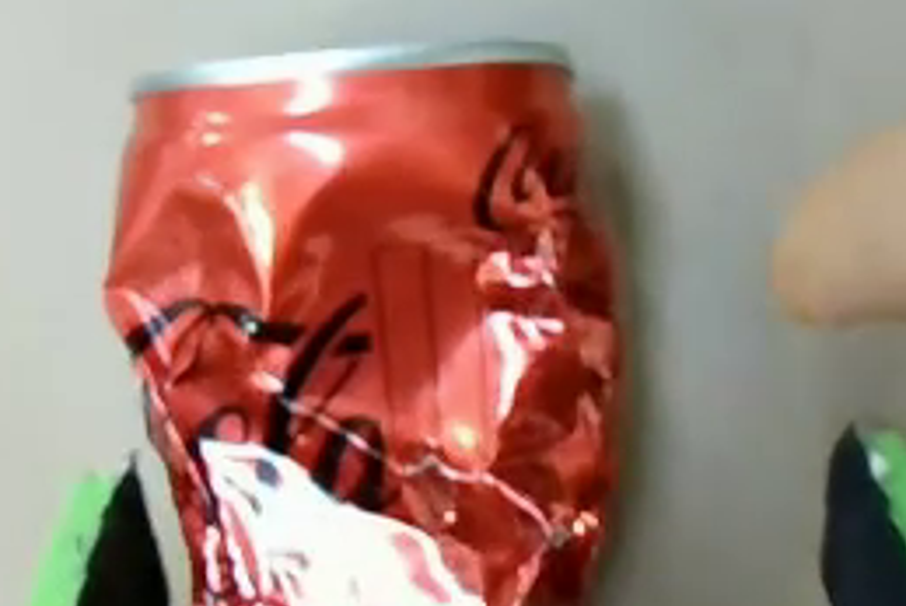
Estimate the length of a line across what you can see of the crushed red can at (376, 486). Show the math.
Real span ≈ 4.6 cm
Edges: (177, 508), (619, 460)
Apparent span = sqrt((619 - 177)^2 + (508 - 460)^2) = 445 px
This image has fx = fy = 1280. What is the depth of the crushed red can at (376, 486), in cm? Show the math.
Depth = focal length * real span / apparent span = 1280 * 4.6 / 445 = 13.2 cm
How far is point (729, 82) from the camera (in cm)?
16.0
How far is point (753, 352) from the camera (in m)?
0.16
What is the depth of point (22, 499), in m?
0.17
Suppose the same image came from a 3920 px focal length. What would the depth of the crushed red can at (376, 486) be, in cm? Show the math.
Depth = focal length * real span / apparent span = 3920 * 4.6 / 445 = 40.5 cm
